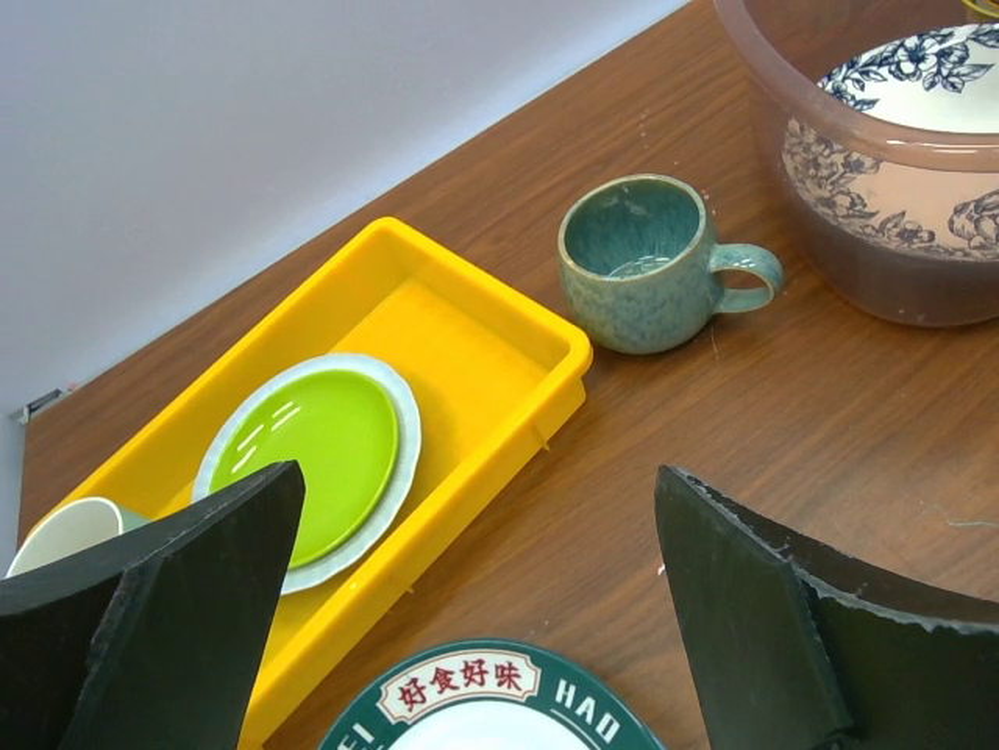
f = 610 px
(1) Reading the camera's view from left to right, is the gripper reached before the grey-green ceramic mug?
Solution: yes
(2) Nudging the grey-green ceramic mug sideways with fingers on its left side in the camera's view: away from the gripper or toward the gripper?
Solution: away from the gripper
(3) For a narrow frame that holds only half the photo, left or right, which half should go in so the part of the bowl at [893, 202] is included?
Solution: right
